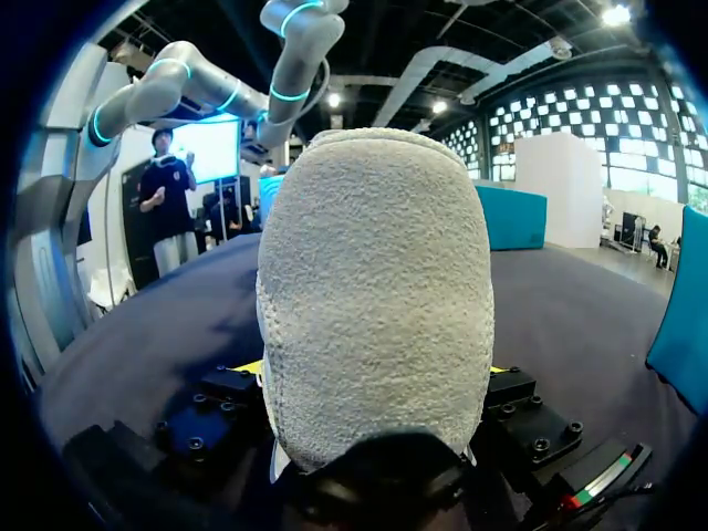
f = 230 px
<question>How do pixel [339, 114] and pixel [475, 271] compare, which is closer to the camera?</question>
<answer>Pixel [475, 271] is nearer the lens.</answer>
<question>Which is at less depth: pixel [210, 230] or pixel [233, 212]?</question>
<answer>Pixel [210, 230] is closer to the camera.</answer>
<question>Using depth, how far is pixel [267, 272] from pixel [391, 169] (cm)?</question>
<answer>That's roughly 5 cm.</answer>
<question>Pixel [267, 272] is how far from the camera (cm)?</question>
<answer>Estimated at 6 cm.</answer>
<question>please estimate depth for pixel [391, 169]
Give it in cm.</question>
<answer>It's about 6 cm away.</answer>
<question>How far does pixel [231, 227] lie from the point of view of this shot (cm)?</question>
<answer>338 cm.</answer>
